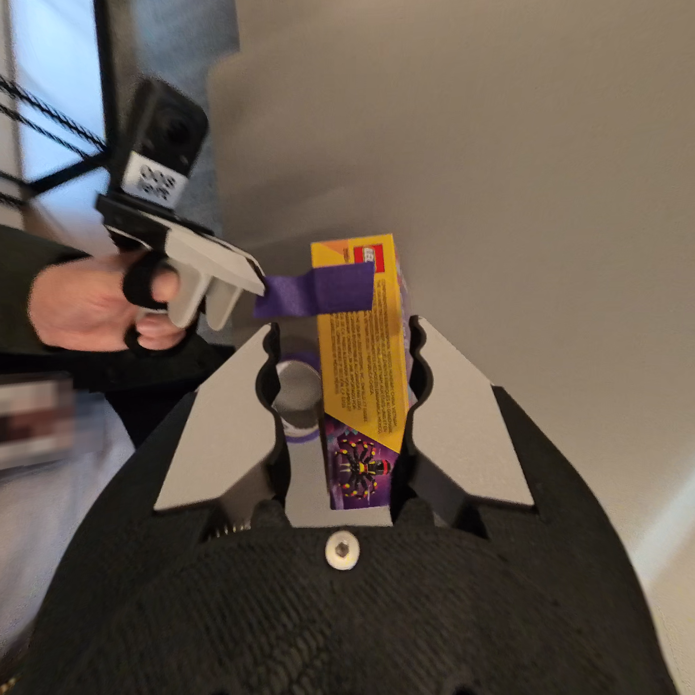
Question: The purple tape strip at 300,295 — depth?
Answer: roughly 16.1 cm

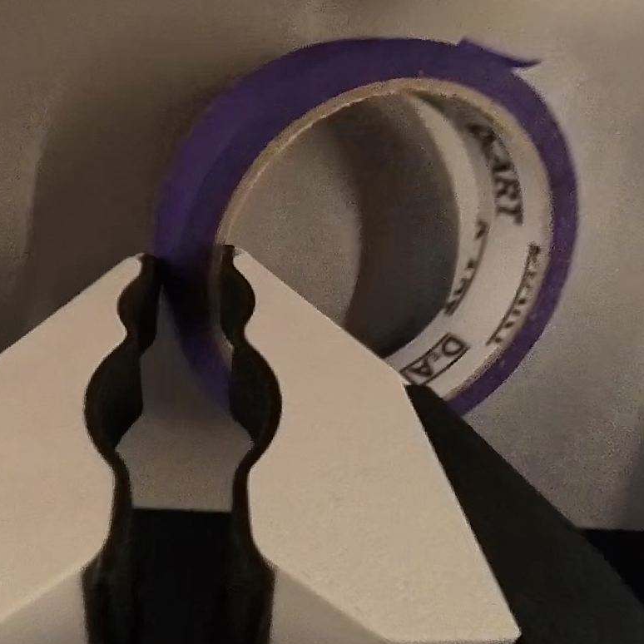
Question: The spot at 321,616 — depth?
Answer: roughly 6.8 cm

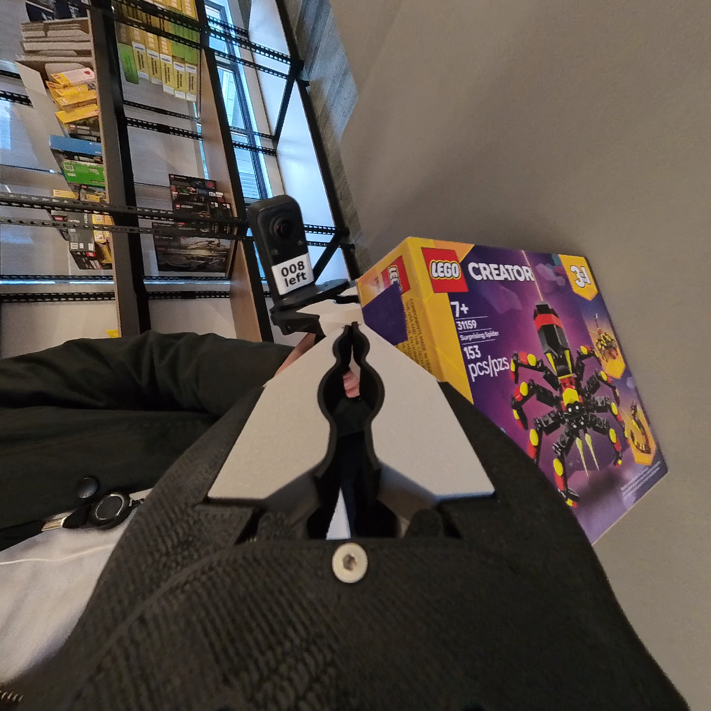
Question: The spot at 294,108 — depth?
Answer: roughly 213.3 cm

